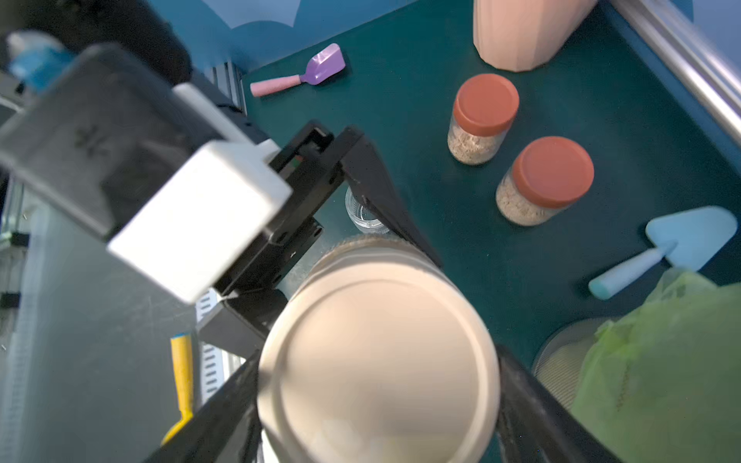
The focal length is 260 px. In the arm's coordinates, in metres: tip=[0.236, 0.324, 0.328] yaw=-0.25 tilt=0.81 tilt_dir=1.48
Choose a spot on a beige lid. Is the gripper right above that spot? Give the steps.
Beige lid: at (376, 372)
Going straight down, the gripper lands at: (372, 364)
Gap right in the picture ≈ 0.002 m
Gap up in the picture ≈ 0.000 m
Picture right, in the arm's axes = (cos(yaw), sin(yaw)) = (cos(-0.25), sin(-0.25)) = (0.969, -0.247)
Picture up, in the arm's axes = (-sin(yaw), cos(yaw)) = (0.247, 0.969)
Move = gap right · picture right + gap up · picture up = 0.002 · (0.969, -0.247) + 0.000 · (0.247, 0.969) = (0.002, 0.000) m
New position = tip + move = (0.236, 0.324) + (0.002, 0.000) = (0.238, 0.324) m
Length of the move = √(0.002² + 0.000²) = 0.002 m
Lined up (within 0.02 m)? 0.002 < 0.02, so yes
